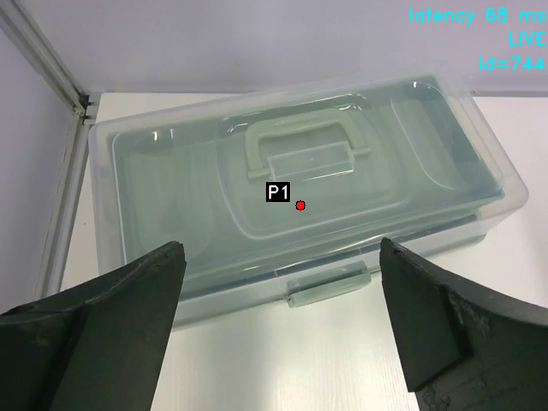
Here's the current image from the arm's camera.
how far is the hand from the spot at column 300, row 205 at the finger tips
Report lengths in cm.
16.0 centimetres
